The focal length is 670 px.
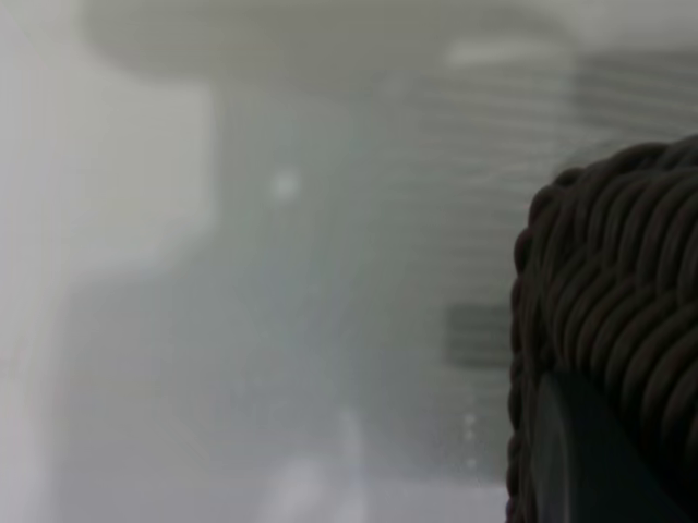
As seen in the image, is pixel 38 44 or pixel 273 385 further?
pixel 273 385

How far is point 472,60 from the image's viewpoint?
19.2 cm

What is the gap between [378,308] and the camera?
0.675 ft

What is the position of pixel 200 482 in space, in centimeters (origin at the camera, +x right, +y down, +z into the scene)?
(-4.9, 6.7, 21.0)

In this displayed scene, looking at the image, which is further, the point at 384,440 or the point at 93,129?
the point at 384,440

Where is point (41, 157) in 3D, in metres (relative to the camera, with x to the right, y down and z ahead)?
(-0.085, -0.030, 0.182)

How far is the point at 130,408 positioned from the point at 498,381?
11.5cm

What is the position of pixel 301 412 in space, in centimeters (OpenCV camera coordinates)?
(-1.7, 4.5, 21.0)

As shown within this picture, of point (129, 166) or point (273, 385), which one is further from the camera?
point (273, 385)

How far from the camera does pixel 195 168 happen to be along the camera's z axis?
18.8 centimetres

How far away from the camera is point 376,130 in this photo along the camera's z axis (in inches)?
7.61

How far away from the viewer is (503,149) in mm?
200

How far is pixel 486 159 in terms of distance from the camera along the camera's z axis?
200 mm

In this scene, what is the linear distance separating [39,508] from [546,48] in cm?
20.4

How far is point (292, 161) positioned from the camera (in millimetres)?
192

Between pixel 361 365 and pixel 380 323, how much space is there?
0.049 ft

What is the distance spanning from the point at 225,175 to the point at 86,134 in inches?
1.49

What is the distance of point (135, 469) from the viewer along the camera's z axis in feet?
0.676

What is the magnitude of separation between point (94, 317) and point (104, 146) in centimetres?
4.9

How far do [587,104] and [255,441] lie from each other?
0.144m

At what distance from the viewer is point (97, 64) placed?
0.178m
